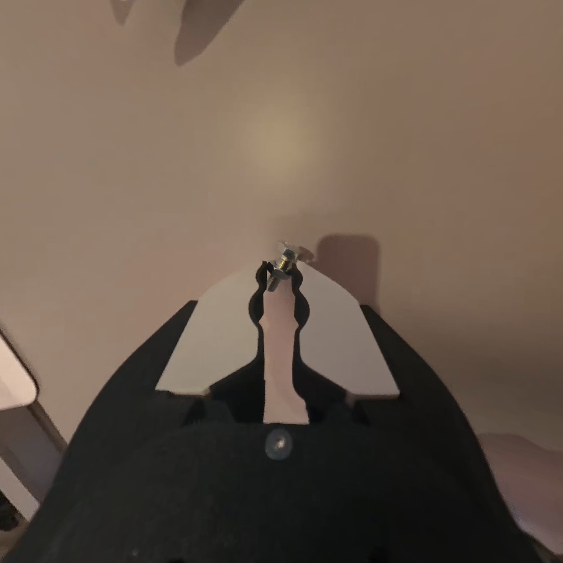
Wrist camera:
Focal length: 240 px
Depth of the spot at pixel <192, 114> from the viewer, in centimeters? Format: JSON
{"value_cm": 17.1}
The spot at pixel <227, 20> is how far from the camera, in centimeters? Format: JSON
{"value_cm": 15.2}
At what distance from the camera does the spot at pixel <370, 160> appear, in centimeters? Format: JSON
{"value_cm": 16.7}
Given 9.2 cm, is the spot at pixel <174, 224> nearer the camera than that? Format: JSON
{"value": false}
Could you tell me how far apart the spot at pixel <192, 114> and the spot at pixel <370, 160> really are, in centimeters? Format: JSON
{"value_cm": 13.2}
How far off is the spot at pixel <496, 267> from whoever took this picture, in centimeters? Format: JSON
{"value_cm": 18.0}
